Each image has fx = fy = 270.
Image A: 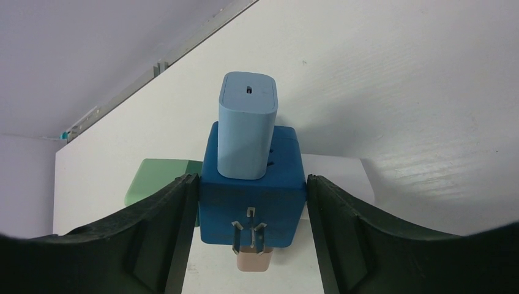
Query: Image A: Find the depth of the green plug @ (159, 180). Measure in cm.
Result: 16 centimeters.
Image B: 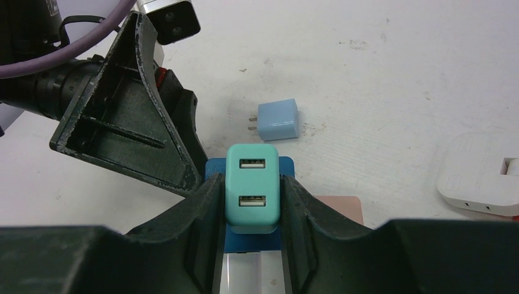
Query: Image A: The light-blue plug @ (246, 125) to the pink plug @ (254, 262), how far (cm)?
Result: 12 centimeters.
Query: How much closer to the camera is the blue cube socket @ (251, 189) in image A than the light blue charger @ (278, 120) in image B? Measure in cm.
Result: 16 centimeters.
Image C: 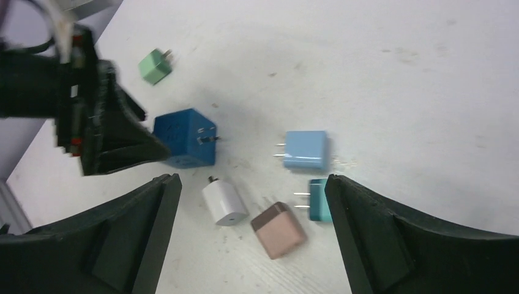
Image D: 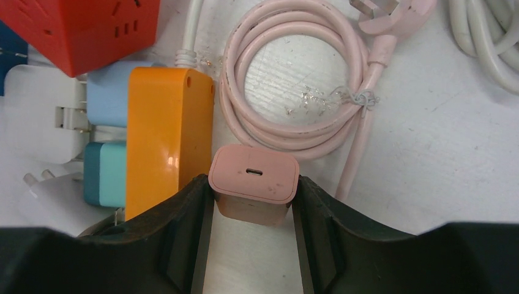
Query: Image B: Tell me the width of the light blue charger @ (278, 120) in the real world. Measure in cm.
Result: 5 centimeters.
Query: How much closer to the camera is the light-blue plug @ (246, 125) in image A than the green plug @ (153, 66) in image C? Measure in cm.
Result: 31 centimeters.
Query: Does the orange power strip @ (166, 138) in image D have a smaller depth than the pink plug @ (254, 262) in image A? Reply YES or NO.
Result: YES.
